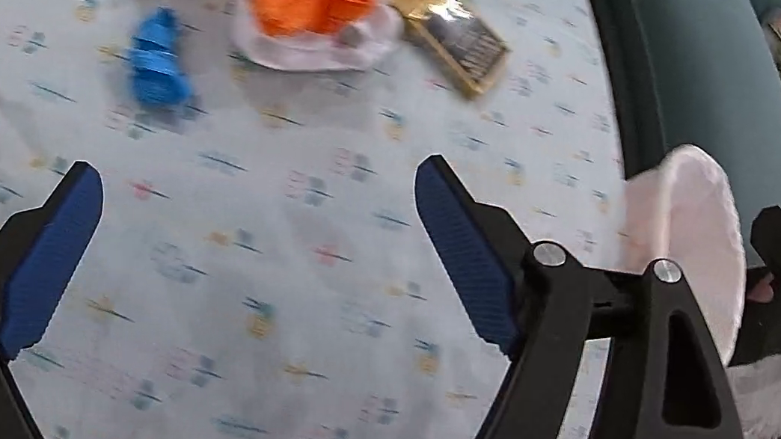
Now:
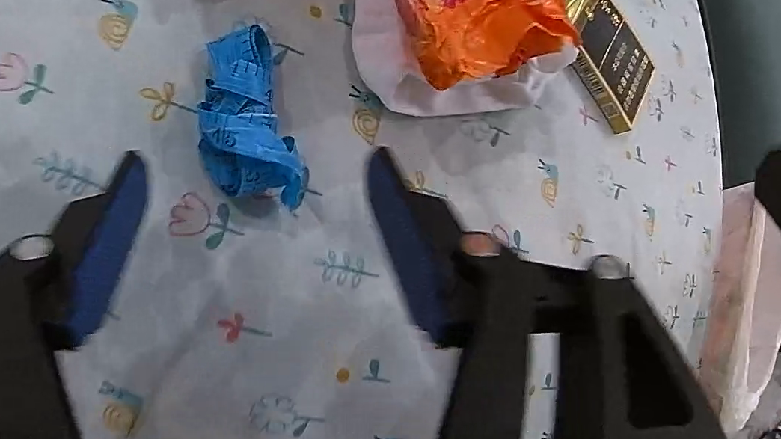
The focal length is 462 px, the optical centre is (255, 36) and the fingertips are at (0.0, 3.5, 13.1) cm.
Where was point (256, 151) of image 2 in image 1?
[157, 70]
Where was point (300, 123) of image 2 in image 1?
[195, 71]
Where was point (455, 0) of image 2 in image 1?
out of view
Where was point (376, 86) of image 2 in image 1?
[243, 47]
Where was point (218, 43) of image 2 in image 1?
[145, 20]
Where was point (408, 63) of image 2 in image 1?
[259, 30]
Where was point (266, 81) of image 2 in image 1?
[170, 37]
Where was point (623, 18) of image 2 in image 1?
[477, 14]
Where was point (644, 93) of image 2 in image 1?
[496, 69]
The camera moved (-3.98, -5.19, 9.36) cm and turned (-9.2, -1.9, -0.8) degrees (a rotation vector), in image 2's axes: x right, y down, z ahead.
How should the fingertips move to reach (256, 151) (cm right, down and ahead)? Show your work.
In image 1: (157, 70)
Lens distortion: small
With the camera's turn undone = (157, 70) rotated by (9.2, 1.9, 0.8) degrees = (173, -6)
Disparity in y = -6 - 151 = -157 px
Pixels from centre = -6 - 36 = -42 px
Depth = (focal length · move down - pixels from centre · move ahead) / disparity = (462 · (-5.19) - (-42) · 9.36) / (-157) = (-2397.78 - (-393.12)) / (-157) = -2004.66 / (-157) = 12.8 cm
Right of the camera = (x - centre x) · depth / focal length = (256 - 255) · 12.8 / 462 = 0.0 cm
Down from the camera = (y - centre y) · depth / focal length = (151 - 36) · 12.8 / 462 = 3.2 cm
Offset = (right, down, depth) - fingertips = (0.0, 3.2, 12.8) - (0.0, 3.5, 13.1) = (0.0, -0.3, -0.3) cm
Between the fingers? yes
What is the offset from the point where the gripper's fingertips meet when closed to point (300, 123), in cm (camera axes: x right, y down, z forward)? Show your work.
In image 1: (195, 71)
Lens distortion: small
With the camera's turn undone = (195, 71) rotated by (9.2, 1.9, 0.8) degrees = (211, -4)
Disparity in y = -4 - 123 = -127 px
Pixels from centre = -4 - 36 = -40 px
Depth = (focal length · move down - pixels from centre · move ahead) / disparity = (462 · (-5.19) - (-40) · 9.36) / (-127) = (-2397.78 - (-374.4)) / (-127) = -2023.38 / (-127) = 15.9 cm
Right of the camera = (x - centre x) · depth / focal length = (300 - 255) · 15.9 / 462 = 1.5 cm
Down from the camera = (y - centre y) · depth / focal length = (123 - 36) · 15.9 / 462 = 3.0 cm
Offset = (right, down, depth) - fingertips = (1.5, 3.0, 15.9) - (0.0, 3.5, 13.1) = (1.5, -0.5, 2.8) cm
Between the fingers? no
